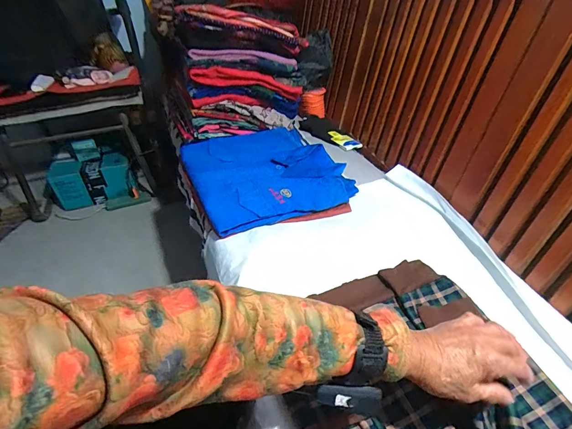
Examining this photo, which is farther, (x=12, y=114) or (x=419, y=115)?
(x=12, y=114)

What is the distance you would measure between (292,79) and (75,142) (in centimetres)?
86.5

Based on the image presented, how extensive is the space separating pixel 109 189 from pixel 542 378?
1405 millimetres

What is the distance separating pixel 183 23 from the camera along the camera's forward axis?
0.782 m

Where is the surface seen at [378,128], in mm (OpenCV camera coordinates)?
(250, -233, 915)

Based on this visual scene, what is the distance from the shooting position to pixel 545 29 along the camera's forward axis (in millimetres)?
521

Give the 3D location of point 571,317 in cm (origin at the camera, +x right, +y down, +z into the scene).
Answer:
(44.0, 15.9, 52.3)

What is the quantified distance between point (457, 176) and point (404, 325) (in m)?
0.447

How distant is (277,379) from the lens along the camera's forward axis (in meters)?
0.311

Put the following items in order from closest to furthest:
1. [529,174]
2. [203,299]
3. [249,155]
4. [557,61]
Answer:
1. [203,299]
2. [557,61]
3. [529,174]
4. [249,155]

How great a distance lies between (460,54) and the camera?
0.670 meters

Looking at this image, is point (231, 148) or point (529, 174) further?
point (231, 148)

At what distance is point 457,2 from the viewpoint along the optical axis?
2.163 feet

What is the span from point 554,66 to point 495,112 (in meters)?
0.106

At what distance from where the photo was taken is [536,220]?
0.562 meters

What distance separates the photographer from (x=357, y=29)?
94.4 cm

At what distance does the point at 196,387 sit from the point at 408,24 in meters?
0.857

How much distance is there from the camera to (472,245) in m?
0.639

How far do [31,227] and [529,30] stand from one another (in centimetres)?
157.2

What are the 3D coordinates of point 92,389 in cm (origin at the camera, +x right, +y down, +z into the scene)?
(-11.7, 10.5, 20.4)

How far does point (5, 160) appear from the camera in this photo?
1302 millimetres

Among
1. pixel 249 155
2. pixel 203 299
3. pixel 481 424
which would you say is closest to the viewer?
pixel 203 299
